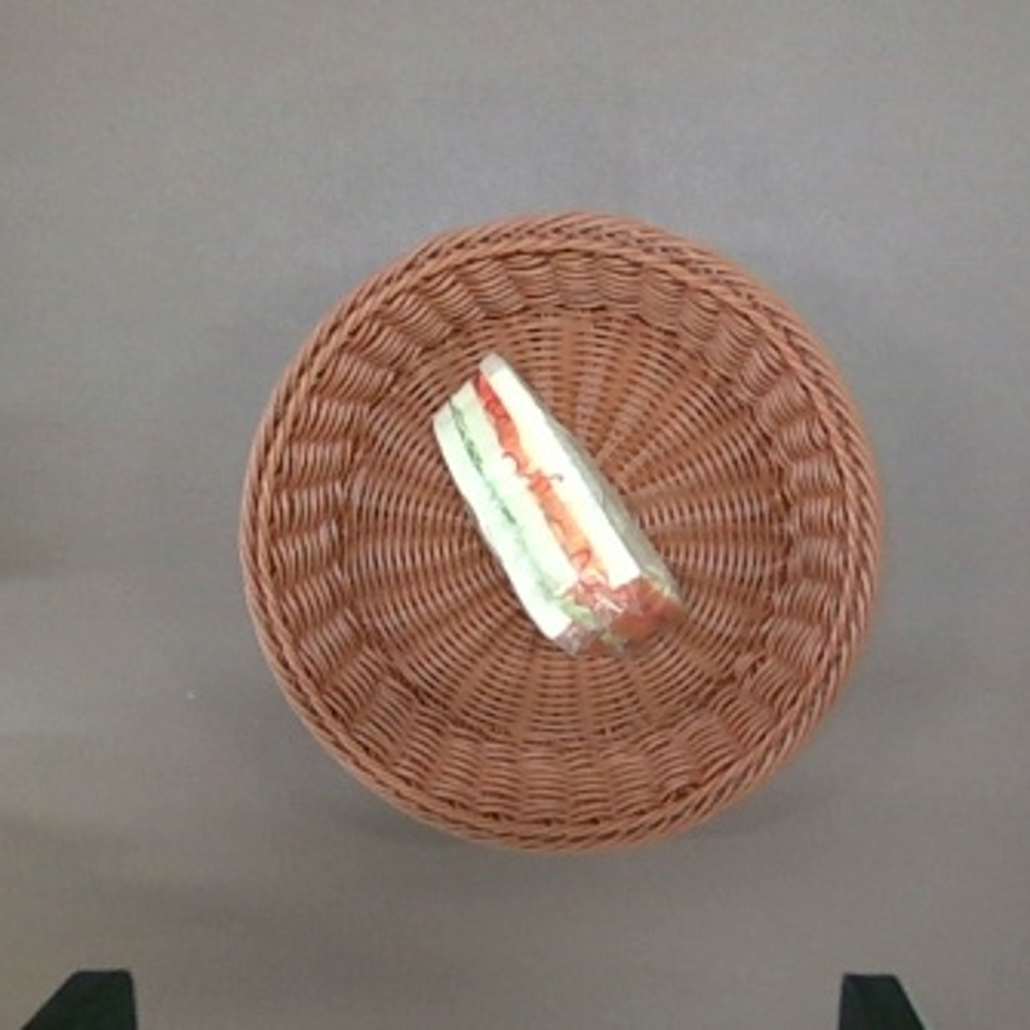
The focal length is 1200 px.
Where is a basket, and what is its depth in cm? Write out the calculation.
Pixel: (690, 379)
Endpoints: (241, 533), (877, 533)
Size in pixels = 877 - 241 = 636 px
True size ≈ 29.3 cm
Distance from the camera = focal length * true size / size in pixels = 1200 * 29.3 / 636 = 55.3 cm
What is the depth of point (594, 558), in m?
0.483
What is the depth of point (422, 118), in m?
0.570
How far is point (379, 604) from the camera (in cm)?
59.6
